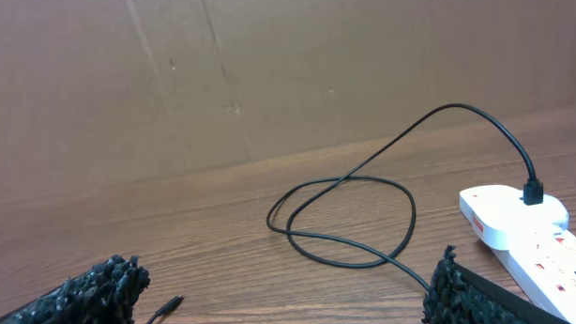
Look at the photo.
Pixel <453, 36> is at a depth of 53.0 cm.
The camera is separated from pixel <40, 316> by 5.9 cm.
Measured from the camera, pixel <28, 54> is 60.8 cm away.
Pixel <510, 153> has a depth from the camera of 45.5 cm.
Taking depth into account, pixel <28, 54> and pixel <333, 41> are 61.1 cm apart.
